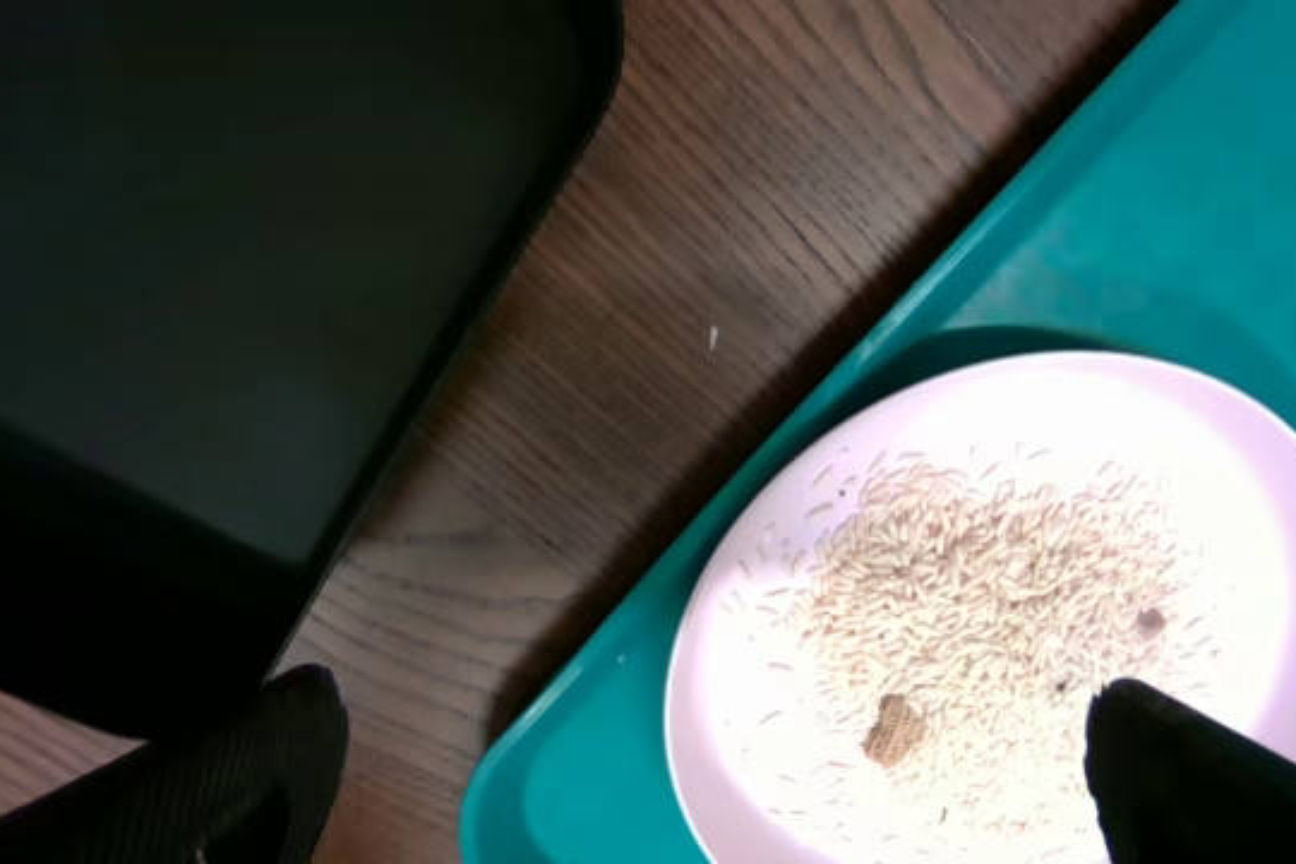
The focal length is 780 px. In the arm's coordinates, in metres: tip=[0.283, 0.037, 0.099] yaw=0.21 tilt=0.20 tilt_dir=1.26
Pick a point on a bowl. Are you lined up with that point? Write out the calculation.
Bowl: pixel (1078, 404)
Where the gripper would land: (677, 448)
Offset right in the picture ~ 0.096 m
Offset up in the picture ~ 0.014 m
Picture right, in the arm's axes = (cos(yaw), sin(yaw)) = (cos(0.21), sin(0.21)) = (0.978, 0.208)
Picture up, in the arm's axes = (-sin(yaw), cos(yaw)) = (-0.208, 0.978)
Move = offset right * picture right + offset up * picture up = 0.096 * (0.978, 0.208) + 0.014 * (-0.208, 0.978) = (0.091, 0.034) m
New position = tip + move = (0.283, 0.037) + (0.091, 0.034) = (0.374, 0.071) m
Distance to move = sqrt(0.091**2 + 0.034**2) = 0.097 m
Lined up (within 0.02 m)? 0.097 >= 0.02, so no
